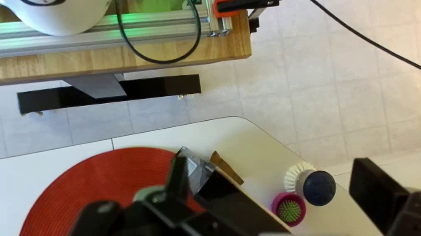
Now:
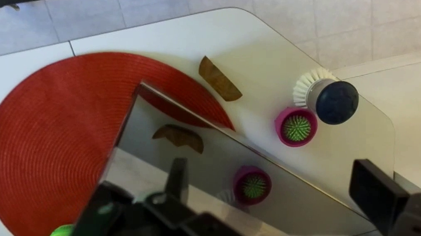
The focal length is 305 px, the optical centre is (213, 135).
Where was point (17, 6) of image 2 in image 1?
[42, 112]
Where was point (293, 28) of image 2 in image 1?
[277, 133]
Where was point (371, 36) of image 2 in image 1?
[344, 140]
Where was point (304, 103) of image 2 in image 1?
[293, 189]
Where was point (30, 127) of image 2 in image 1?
[67, 207]
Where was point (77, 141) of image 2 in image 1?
hidden
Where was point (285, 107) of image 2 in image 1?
[278, 193]
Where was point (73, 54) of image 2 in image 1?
[113, 148]
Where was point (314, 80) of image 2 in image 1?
[299, 171]
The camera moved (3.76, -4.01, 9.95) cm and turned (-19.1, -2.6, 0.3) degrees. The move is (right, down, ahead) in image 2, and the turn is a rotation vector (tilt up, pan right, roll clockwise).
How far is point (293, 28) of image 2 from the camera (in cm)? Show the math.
Same point in image 1: (277, 133)
Lens distortion: small
Without the rotation = (277, 133) rotated by (19.1, 2.6, -0.3) degrees = (296, 26)
Shift in x = 296 − 293 = 3 px, too small to triangulate
Depth ≈ 121.3 cm
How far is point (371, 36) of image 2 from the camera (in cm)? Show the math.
Same point in image 1: (344, 140)
Lens distortion: small
Without the rotation = (344, 140) rotated by (19.1, 2.6, -0.3) degrees = (368, 33)
Shift in x = 368 − 371 = -3 px, too small to triangulate
Depth ≈ 128.5 cm
